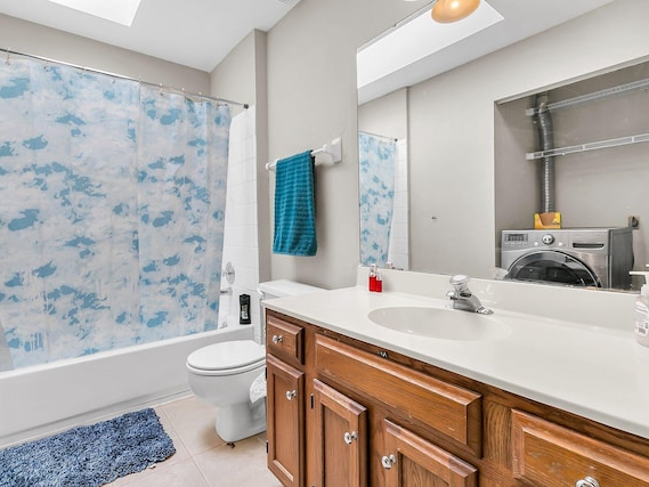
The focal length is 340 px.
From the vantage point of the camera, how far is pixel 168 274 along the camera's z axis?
2245 millimetres

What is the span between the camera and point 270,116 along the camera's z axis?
2.43 metres

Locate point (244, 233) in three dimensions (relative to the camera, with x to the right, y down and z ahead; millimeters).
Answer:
(-617, -80, 2639)

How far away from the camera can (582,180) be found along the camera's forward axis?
3.38 ft

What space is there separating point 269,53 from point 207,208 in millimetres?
1178

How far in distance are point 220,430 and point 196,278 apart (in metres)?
0.99

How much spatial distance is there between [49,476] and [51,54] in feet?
8.42

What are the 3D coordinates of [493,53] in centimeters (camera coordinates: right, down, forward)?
(61, -69, 124)

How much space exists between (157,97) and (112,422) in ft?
6.45

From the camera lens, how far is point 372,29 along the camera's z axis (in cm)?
165

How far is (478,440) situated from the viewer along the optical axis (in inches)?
28.1

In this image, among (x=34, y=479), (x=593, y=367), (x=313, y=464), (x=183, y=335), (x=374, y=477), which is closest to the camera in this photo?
(x=593, y=367)

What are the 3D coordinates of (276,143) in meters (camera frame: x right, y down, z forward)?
(-0.33, -0.70, 2.39)

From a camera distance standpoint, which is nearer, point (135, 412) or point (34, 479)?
point (34, 479)

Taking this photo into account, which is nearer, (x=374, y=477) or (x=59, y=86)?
(x=374, y=477)

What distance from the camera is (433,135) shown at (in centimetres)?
142

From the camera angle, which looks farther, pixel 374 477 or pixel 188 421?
pixel 188 421

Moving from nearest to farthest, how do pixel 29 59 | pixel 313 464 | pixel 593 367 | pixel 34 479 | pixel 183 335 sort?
pixel 593 367
pixel 313 464
pixel 34 479
pixel 29 59
pixel 183 335

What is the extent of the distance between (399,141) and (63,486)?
210cm

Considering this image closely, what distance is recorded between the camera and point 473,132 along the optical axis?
4.25 ft

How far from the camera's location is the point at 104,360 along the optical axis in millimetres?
1955

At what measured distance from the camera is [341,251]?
1.91m

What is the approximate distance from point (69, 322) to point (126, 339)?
32cm
